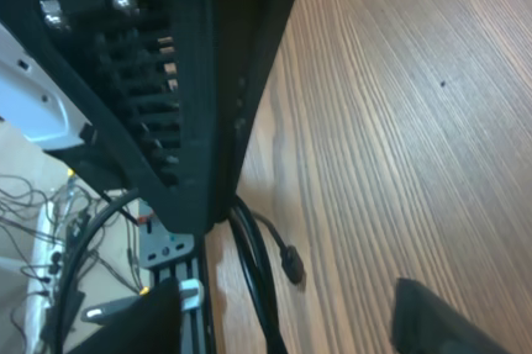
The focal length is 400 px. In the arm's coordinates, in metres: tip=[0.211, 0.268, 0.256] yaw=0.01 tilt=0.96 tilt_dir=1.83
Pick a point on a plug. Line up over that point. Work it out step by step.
Plug: at (290, 257)
Spot straight below the gripper: (406, 345)
Gap right in the picture ≈ -0.099 m
Gap up in the picture ≈ 0.078 m
Picture right, in the arm's axes = (cos(yaw), sin(yaw)) = (cos(0.01), sin(0.01)) = (1.000, 0.010)
Picture up, in the arm's axes = (-sin(yaw), cos(yaw)) = (-0.010, 1.000)
Move = gap right * picture right + gap up * picture up = -0.099 * (1.000, 0.010) + 0.078 * (-0.010, 1.000) = (-0.100, 0.077) m
Target = tip + move = (0.211, 0.268) + (-0.100, 0.077) = (0.111, 0.345) m
Length of the move = sqrt((-0.100)^2 + 0.077^2) = 0.126 m
Already lined up (within 0.02 m)? 0.126 >= 0.02, so no
